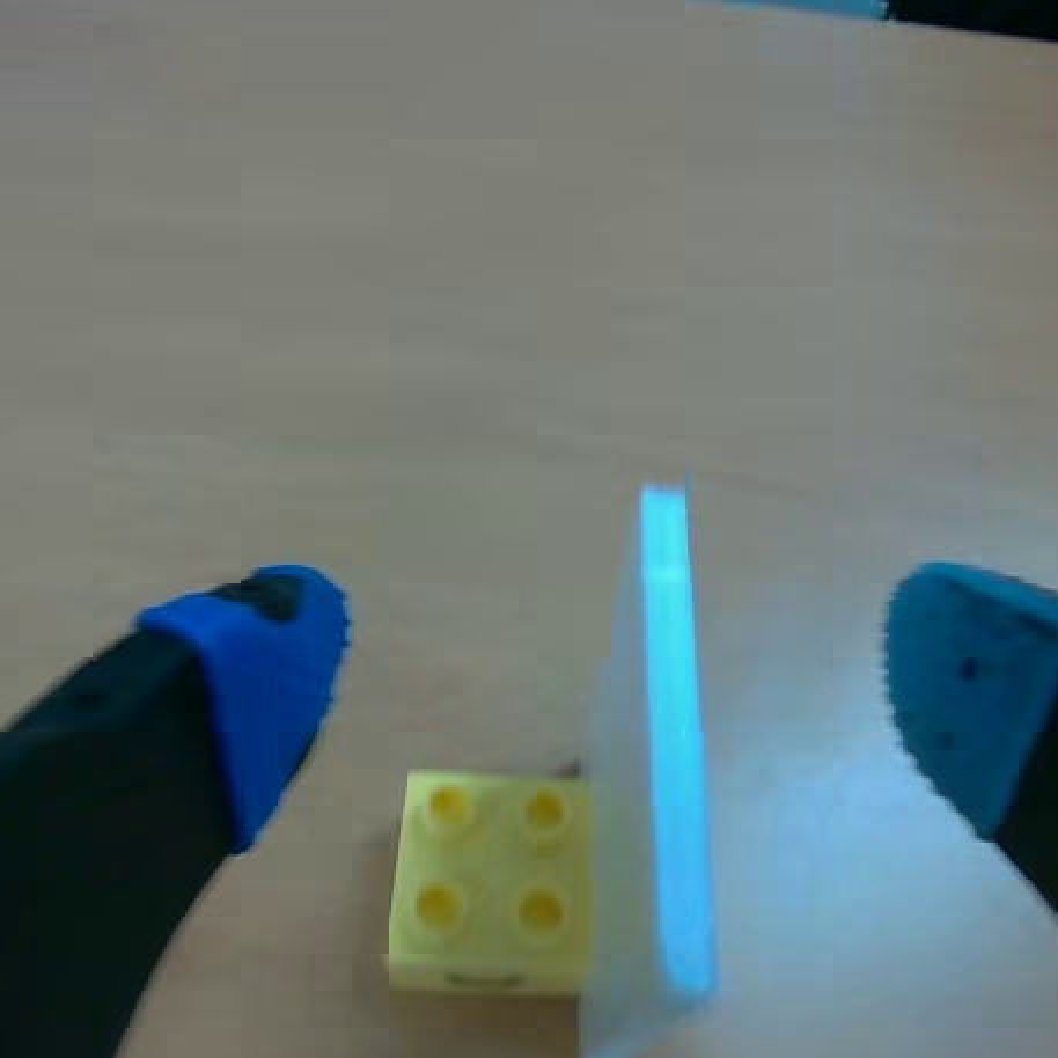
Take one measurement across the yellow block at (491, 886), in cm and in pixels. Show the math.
Physical size ≈ 3.7 cm
Opposite edges: (487, 993), (497, 776)
Apparent size = √((497 - 487)² + (993 - 776)²) = 217 px
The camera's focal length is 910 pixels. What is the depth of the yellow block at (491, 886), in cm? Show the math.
Distance = focal length × physical size / apparent size = 910 × 3.7 / 217 = 15.5 cm
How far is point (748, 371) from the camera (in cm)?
25.7
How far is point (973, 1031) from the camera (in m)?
0.164
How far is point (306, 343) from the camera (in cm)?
25.0
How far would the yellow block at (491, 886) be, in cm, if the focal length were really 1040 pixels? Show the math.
Distance = focal length × physical size / apparent size = 1040 × 3.7 / 217 = 17.7 cm
